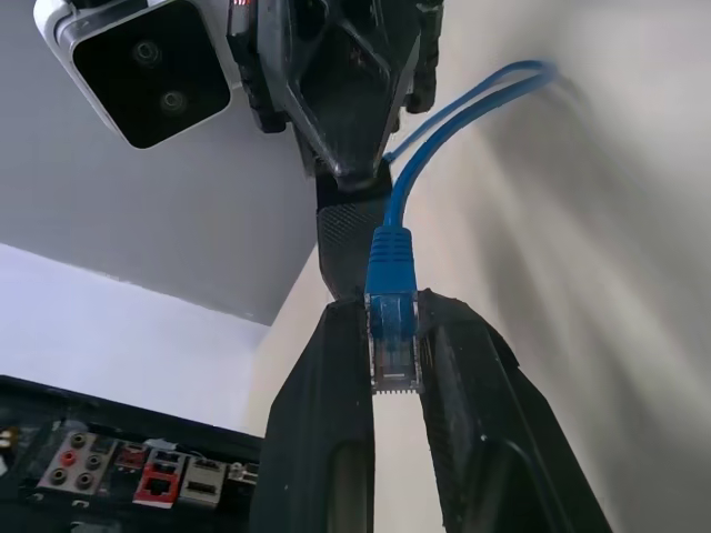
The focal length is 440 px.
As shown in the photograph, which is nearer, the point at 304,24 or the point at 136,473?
the point at 304,24

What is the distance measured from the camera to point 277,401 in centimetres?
6.8

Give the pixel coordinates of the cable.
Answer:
[392, 322]

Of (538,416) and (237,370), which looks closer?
(538,416)

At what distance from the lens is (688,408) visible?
0.116 metres

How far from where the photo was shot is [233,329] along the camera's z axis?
886mm

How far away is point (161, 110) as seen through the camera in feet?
0.504

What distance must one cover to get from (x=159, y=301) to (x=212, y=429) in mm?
668

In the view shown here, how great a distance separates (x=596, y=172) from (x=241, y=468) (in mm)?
235

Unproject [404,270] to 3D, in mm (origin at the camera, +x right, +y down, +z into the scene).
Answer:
(11, 0, 97)

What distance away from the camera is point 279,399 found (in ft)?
0.225

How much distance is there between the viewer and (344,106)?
8.6 cm

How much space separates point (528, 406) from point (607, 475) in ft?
0.303

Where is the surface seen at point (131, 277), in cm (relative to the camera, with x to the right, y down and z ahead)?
(-43.3, 1.4, 84.0)

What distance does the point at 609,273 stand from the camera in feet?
0.501

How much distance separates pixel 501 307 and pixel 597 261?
0.052 metres

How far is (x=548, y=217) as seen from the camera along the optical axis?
19.4 cm

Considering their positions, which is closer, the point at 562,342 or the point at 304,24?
the point at 304,24
